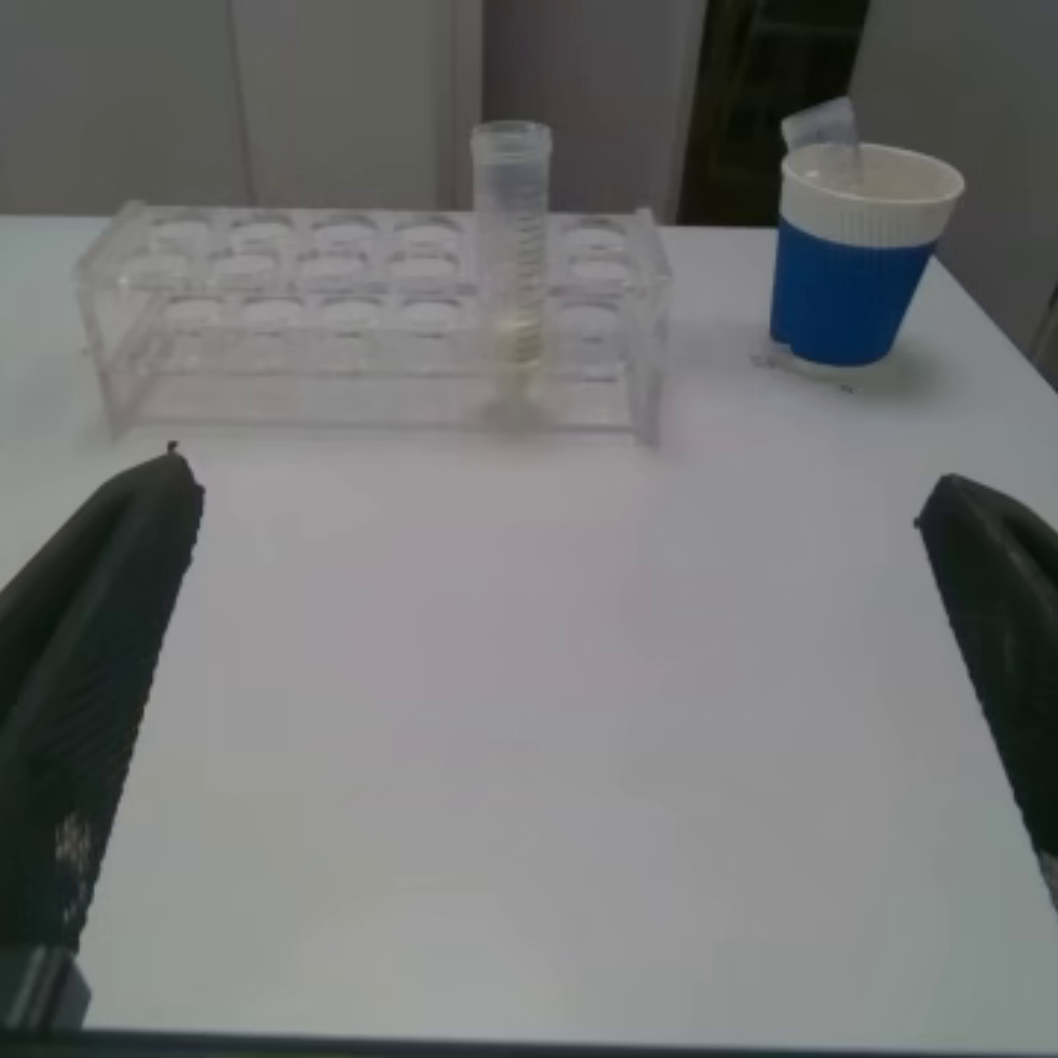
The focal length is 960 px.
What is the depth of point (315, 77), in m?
1.157
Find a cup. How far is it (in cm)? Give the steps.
Location: (862, 221)
Edges: (858, 365), (875, 145)
Span in pixels = √((875 - 858)² + (365 - 145)²) = 221 px
Physical span ≈ 10.0 cm
Depth = focal length × physical span / span in pixels = 960 × 10.0 / 221 = 43.4 cm
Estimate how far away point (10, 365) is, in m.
0.461
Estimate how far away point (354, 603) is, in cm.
33.6
